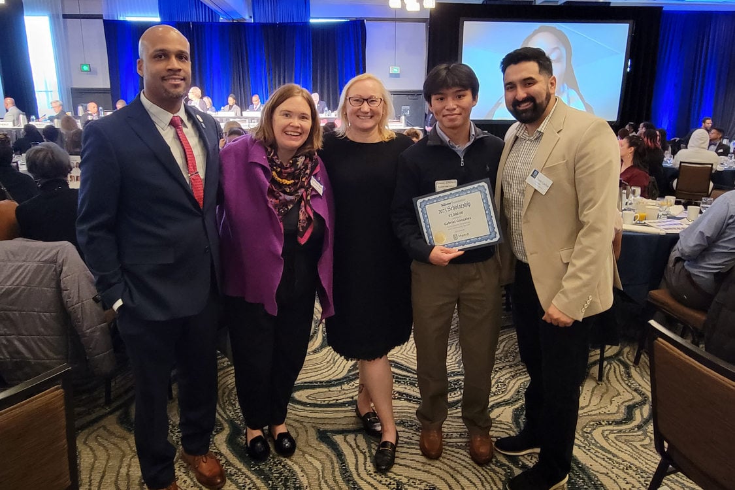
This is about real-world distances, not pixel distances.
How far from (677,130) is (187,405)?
1434cm

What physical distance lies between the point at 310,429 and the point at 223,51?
12.5 metres

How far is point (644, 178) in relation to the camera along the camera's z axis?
4.29 m

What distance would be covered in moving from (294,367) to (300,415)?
0.53 m

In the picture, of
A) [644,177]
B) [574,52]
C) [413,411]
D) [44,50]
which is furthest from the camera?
[44,50]

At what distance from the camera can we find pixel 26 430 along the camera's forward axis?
1025mm

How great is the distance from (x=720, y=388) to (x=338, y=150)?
147cm

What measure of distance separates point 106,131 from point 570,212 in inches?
61.7

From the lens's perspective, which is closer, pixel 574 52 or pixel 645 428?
pixel 645 428

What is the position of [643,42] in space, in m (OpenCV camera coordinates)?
(5.97, -4.39, 10.50)

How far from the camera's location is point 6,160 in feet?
11.5

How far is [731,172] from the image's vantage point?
7363 mm

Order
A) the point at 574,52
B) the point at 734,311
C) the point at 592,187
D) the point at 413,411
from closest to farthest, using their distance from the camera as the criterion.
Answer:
the point at 592,187 → the point at 734,311 → the point at 413,411 → the point at 574,52

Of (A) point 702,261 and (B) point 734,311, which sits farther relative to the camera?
(A) point 702,261

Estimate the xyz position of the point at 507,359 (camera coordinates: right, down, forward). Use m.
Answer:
(0.92, 0.75, 3.18)

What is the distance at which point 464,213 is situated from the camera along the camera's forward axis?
1.82 m

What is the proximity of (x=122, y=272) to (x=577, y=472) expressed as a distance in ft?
6.72

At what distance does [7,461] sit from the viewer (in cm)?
100

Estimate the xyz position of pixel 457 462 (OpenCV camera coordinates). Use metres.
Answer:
(0.41, 0.98, 2.20)

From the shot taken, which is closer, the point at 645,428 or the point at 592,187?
the point at 592,187

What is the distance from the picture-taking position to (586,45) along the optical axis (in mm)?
9469

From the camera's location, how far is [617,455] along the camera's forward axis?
2260 mm

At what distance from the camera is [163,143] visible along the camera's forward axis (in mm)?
1645
